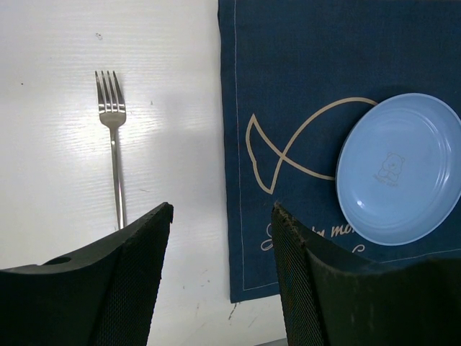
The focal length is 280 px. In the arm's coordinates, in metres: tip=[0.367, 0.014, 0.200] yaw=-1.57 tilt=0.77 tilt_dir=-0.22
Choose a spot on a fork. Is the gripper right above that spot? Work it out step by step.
Fork: at (114, 143)
Spot straight below the gripper: (192, 167)
Offset right in the picture ≈ -0.085 m
Offset up in the picture ≈ 0.027 m
Picture right, in the arm's axes = (cos(yaw), sin(yaw)) = (cos(-1.57), sin(-1.57)) = (0.001, -1.000)
Picture up, in the arm's axes = (-sin(yaw), cos(yaw)) = (1.000, 0.001)
Move = offset right · picture right + offset up · picture up = -0.085 · (0.001, -1.000) + 0.027 · (1.000, 0.001) = (0.027, 0.085) m
New position = tip + move = (0.367, 0.014) + (0.027, 0.085) = (0.394, 0.099) m
Distance to move = √(0.027² + 0.085²) = 0.089 m
Lined up (within 0.02 m)? 0.089 ≥ 0.02, so no
